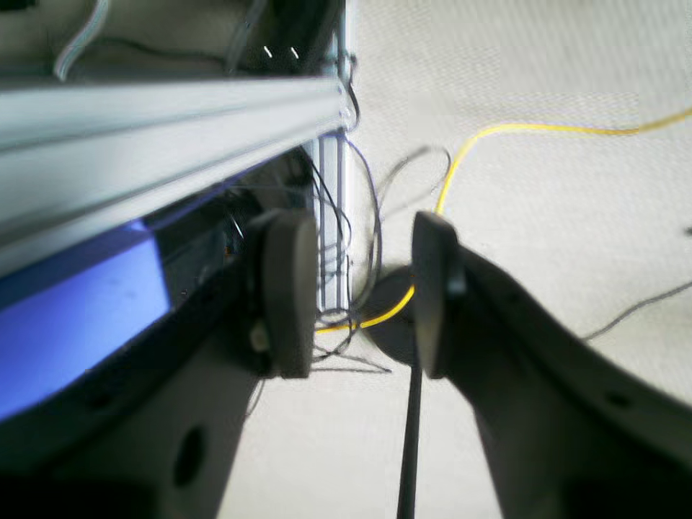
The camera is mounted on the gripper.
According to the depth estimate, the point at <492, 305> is 7.8cm from the camera.
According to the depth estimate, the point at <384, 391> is 89.2cm from the camera.
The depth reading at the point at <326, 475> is 106.4cm.
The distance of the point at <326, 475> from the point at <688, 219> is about 99.4cm.
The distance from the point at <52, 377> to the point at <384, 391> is 81.2cm.
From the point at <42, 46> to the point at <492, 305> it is 94.7cm.
